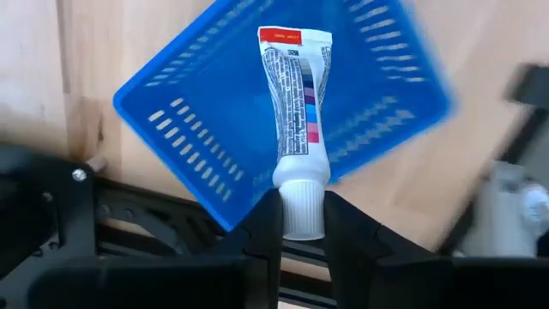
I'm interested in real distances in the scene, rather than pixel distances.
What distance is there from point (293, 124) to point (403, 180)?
153 mm

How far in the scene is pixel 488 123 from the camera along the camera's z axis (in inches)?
7.57

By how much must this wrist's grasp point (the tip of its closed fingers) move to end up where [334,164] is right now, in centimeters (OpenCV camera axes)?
(2.4, -1.5, 5.7)

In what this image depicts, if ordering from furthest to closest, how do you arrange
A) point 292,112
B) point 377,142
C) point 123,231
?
point 123,231 → point 377,142 → point 292,112

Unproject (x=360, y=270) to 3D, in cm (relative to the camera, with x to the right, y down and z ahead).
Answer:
(1.9, 2.6, 6.4)

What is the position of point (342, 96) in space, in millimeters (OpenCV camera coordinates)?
(45, -41, 188)

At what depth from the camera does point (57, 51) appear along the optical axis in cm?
19.7

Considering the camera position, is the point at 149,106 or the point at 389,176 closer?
the point at 149,106

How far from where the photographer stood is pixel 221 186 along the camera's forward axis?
0.609ft

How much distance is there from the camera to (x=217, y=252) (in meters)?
0.061

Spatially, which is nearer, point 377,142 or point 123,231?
point 377,142

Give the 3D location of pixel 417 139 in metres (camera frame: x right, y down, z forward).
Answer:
(0.103, -0.013, 0.202)

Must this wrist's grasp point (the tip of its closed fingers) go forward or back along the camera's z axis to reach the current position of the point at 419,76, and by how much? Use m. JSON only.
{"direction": "forward", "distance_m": 0.037}

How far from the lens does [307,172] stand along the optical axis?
0.093 meters

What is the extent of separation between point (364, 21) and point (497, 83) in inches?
3.93

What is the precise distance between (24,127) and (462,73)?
0.334 meters

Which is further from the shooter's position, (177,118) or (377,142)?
(177,118)

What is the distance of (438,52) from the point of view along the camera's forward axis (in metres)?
0.176

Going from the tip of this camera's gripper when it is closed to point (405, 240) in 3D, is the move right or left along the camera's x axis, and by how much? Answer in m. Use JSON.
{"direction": "right", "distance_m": 0.021}

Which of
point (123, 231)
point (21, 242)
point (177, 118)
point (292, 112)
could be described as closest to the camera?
point (292, 112)

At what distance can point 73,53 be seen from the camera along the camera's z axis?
19.7 centimetres

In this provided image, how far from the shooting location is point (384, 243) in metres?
0.065

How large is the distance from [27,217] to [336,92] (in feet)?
0.821

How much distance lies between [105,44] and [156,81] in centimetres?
6.4

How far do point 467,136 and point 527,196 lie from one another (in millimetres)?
58

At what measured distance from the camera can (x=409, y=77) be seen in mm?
156

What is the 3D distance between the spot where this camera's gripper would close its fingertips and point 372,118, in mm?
90
